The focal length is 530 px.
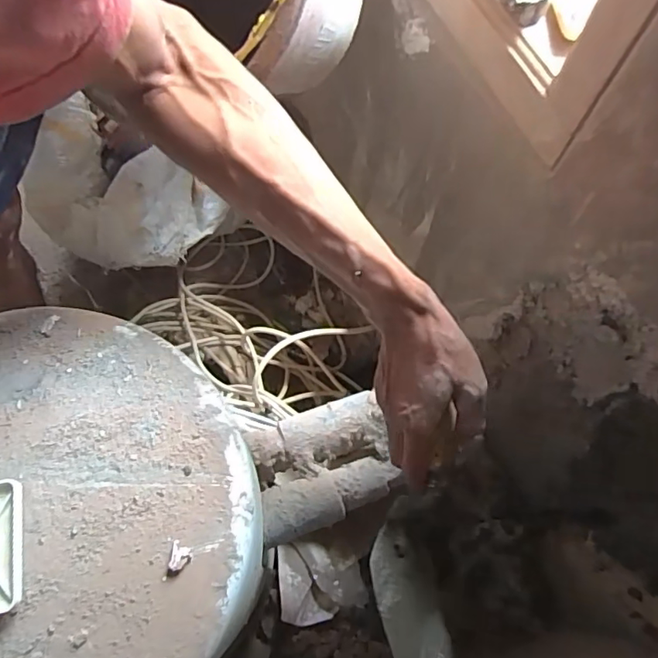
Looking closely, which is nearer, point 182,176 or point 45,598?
point 45,598

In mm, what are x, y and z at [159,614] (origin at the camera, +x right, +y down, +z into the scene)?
(-110, 186, 328)

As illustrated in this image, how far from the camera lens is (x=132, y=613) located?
324mm

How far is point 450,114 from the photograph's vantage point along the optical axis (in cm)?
58.9

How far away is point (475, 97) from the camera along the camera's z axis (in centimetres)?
54.0

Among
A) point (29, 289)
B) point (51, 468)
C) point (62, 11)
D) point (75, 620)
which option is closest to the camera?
point (62, 11)

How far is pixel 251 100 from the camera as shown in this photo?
0.355 m

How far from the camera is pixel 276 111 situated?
0.369 meters

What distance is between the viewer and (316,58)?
51.7cm

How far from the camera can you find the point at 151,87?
326mm

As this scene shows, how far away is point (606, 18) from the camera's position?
38.0 centimetres

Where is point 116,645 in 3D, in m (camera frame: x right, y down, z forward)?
(-0.135, 0.201, 0.316)

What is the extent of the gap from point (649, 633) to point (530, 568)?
0.674 feet

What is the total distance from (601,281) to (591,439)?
18.9cm

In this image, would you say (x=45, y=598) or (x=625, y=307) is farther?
(x=625, y=307)

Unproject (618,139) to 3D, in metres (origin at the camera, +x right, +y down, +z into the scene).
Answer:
(0.204, -0.132, 0.399)

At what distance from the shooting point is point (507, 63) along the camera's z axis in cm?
48.7

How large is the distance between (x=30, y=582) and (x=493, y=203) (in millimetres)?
521

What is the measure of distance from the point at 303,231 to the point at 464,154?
0.303m

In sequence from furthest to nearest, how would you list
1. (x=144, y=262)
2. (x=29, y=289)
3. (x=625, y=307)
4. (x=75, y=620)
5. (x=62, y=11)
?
(x=144, y=262), (x=29, y=289), (x=625, y=307), (x=75, y=620), (x=62, y=11)

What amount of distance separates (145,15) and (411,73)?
403 mm

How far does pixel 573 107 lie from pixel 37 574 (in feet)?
1.663

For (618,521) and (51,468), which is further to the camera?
(618,521)
